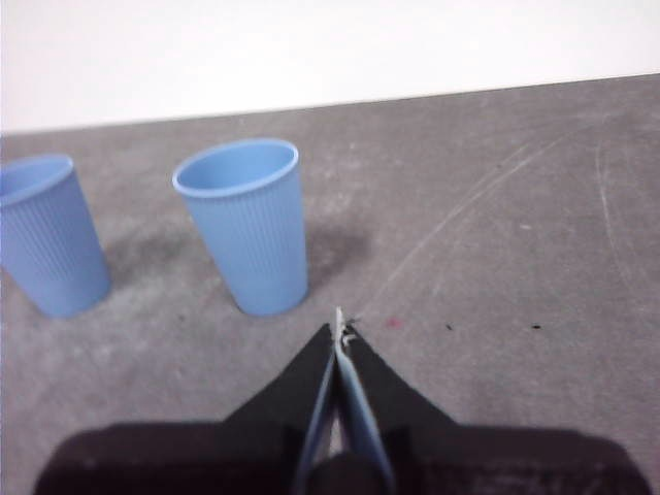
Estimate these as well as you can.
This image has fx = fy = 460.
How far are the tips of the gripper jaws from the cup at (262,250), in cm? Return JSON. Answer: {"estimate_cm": 17.5}
